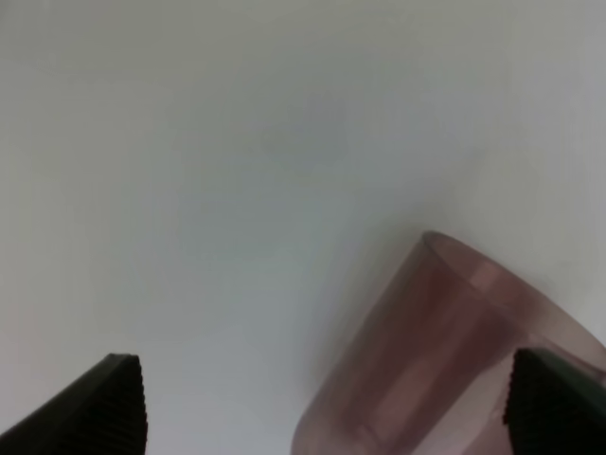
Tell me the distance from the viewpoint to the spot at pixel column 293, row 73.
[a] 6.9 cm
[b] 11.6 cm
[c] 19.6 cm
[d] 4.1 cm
c
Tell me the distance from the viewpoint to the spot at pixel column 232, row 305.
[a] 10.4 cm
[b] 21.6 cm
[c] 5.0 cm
b
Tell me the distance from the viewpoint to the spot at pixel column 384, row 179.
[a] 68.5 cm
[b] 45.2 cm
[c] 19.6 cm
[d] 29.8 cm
c
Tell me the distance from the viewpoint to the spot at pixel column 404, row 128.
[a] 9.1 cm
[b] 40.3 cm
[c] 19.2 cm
c
